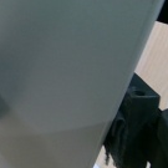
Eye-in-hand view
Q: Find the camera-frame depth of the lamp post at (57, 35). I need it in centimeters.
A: Approximately 6.6cm.
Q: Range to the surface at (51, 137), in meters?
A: 0.090m from the camera.
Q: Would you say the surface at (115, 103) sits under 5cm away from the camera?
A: No.
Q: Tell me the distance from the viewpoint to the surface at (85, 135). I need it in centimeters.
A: I'd estimate 9.0cm.
